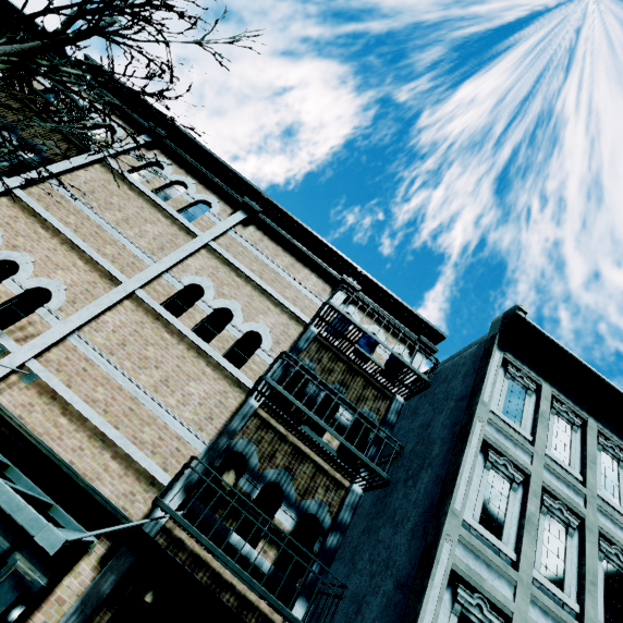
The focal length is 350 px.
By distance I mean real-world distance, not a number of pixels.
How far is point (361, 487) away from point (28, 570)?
594 centimetres

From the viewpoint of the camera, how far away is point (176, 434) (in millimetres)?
7152

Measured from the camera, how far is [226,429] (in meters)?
7.38

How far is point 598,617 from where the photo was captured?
290 inches

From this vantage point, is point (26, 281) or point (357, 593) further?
point (357, 593)

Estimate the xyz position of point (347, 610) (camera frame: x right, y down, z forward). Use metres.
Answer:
(0.83, 6.78, 8.04)

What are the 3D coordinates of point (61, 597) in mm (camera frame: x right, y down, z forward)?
(-3814, 4357, 5424)

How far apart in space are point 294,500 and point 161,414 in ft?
10.7

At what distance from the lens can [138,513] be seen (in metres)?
6.28

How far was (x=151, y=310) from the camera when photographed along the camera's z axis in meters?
8.31

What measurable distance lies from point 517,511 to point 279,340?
6836mm

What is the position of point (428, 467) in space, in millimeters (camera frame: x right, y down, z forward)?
(3063, 4087, 9187)

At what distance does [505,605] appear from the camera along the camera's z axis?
6660 millimetres

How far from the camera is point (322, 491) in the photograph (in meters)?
7.59

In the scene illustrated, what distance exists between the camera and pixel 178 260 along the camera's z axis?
359 inches

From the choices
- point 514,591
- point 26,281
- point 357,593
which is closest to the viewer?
point 514,591

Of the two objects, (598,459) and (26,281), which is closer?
(26,281)

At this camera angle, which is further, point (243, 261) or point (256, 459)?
point (243, 261)

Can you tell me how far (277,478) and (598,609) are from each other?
7352 millimetres

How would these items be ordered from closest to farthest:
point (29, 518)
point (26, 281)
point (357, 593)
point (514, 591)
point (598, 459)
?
1. point (29, 518)
2. point (514, 591)
3. point (26, 281)
4. point (357, 593)
5. point (598, 459)

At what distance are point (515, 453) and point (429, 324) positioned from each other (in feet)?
13.5

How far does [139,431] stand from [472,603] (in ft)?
23.1

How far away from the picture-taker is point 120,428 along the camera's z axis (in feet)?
22.4
